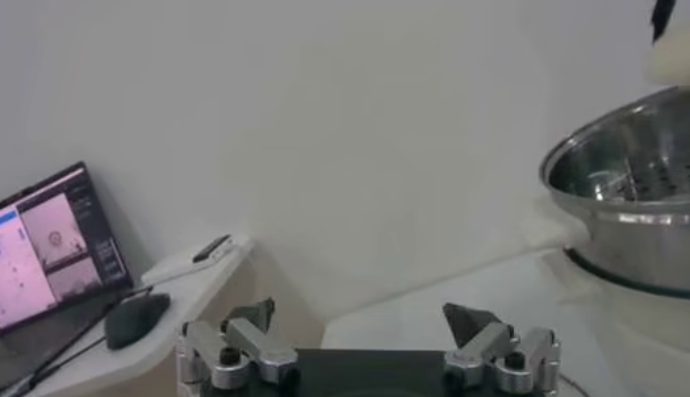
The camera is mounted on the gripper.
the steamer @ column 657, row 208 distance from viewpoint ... 10.9 in
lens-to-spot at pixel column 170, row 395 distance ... 35.5 in
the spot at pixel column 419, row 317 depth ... 26.8 in
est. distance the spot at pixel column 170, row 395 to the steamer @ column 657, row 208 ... 37.0 in
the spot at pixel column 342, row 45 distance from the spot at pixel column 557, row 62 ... 12.5 in
